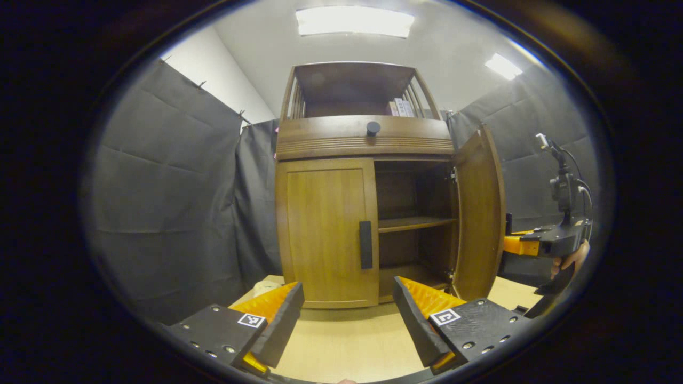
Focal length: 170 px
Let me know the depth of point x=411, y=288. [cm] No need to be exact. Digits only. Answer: 10
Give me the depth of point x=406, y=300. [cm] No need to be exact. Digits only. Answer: 9
